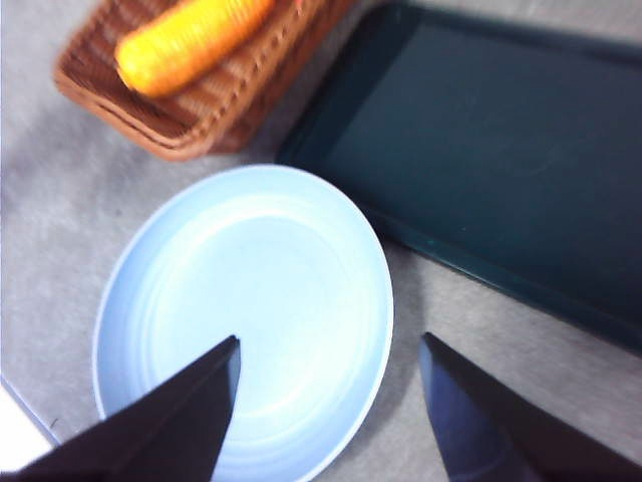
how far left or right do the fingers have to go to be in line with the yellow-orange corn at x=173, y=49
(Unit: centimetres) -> left: 11.8
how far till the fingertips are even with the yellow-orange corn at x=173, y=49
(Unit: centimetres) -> 26.7
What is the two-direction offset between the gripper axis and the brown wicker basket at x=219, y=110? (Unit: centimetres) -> left: 6.9 / up: 4.5
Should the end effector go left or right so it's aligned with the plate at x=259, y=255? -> left
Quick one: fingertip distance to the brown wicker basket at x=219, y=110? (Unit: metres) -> 0.206
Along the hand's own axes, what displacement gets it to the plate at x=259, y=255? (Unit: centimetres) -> left: 4.8 / down: 4.9 / forward: 17.8
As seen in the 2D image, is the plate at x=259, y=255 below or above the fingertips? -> Above
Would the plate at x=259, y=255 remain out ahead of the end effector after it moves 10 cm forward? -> Yep
